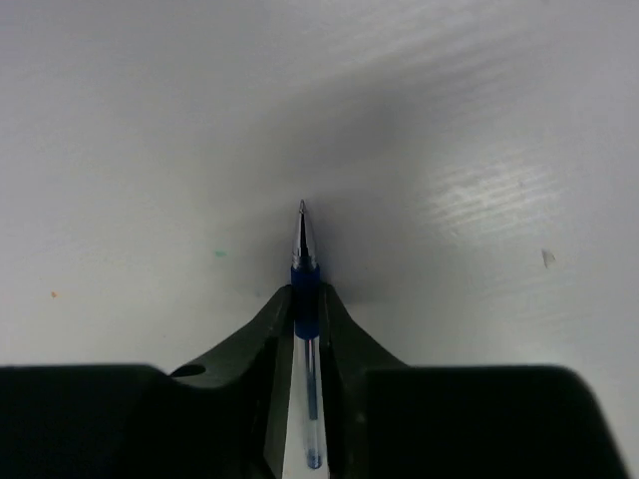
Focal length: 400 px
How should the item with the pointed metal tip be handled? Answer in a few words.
Grip its barrel, avoiding the tip.
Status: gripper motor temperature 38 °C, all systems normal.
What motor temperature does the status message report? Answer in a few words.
38 °C
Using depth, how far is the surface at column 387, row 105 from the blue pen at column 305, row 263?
It's about 0.057 metres.
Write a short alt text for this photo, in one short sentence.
A black gripper holds a pen above a pale surface.
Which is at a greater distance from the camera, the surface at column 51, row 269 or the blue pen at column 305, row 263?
The more distant is the surface at column 51, row 269.
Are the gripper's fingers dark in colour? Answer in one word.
Yes
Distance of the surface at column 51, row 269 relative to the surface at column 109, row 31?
They're about 0.101 metres apart.
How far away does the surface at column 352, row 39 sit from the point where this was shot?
Close to 0.109 metres.
